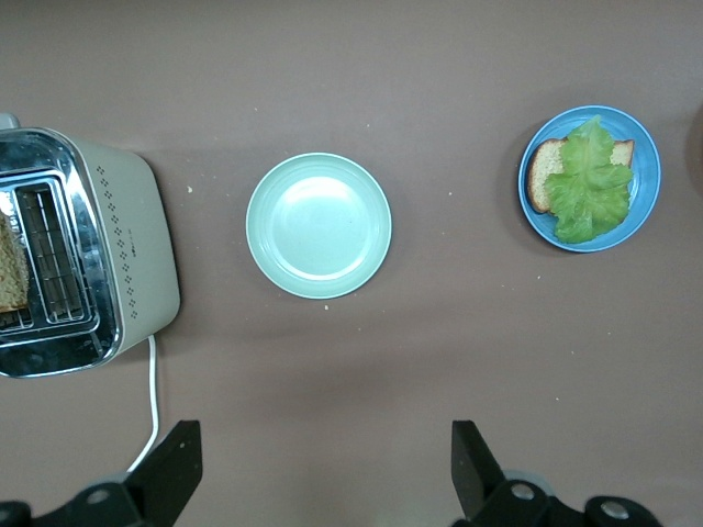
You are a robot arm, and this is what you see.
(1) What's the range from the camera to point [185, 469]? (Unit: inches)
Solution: 5.3 in.
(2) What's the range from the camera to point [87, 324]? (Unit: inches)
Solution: 17.1 in.
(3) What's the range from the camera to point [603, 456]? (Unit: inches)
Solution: 26.3 in.
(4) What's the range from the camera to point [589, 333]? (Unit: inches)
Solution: 25.2 in.
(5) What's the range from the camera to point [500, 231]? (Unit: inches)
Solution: 24.3 in.
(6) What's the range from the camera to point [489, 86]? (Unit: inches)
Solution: 23.2 in.
